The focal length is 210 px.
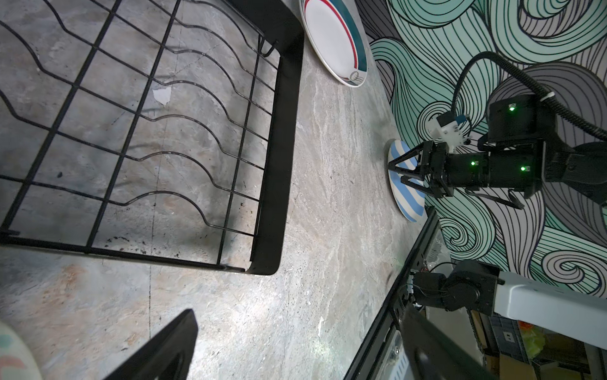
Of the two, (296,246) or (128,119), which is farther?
(296,246)

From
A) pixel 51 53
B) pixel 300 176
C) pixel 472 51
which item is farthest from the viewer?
pixel 472 51

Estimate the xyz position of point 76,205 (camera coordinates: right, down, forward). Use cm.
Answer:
(-16.2, 0.6, 15.5)

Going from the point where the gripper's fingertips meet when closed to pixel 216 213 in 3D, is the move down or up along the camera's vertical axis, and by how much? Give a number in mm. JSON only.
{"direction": "up", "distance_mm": 33}

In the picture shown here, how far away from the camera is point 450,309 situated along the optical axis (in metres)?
0.385

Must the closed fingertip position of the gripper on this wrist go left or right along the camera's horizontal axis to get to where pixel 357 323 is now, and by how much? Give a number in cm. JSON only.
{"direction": "right", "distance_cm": 9.3}

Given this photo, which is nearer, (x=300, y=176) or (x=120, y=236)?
(x=120, y=236)

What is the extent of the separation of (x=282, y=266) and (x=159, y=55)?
0.244 metres

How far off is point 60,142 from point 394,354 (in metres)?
0.506

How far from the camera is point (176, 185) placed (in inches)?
7.83

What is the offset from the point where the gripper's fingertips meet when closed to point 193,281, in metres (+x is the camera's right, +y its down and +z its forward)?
(-0.098, 0.024, 0.104)

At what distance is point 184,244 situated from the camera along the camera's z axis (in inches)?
7.77

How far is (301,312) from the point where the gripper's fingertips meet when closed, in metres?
0.201

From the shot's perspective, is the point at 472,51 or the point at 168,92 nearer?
the point at 168,92

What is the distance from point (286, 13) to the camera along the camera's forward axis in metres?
0.253

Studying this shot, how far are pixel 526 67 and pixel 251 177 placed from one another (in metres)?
0.638

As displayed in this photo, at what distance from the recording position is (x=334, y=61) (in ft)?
1.410

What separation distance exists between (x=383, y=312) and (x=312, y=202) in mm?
241

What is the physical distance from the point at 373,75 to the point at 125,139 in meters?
0.559

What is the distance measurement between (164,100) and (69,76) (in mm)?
62

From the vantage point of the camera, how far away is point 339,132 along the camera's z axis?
0.402 meters

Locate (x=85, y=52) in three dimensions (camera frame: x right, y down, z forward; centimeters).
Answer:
(-16.9, -10.6, 16.9)

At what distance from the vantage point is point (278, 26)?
0.266m

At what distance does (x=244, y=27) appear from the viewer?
0.276 m

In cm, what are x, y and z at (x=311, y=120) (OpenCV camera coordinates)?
(1.9, -11.6, 35.3)

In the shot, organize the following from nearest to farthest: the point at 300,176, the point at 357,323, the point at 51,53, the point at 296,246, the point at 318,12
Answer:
the point at 51,53
the point at 296,246
the point at 300,176
the point at 357,323
the point at 318,12

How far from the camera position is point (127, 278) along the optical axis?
16.8 cm
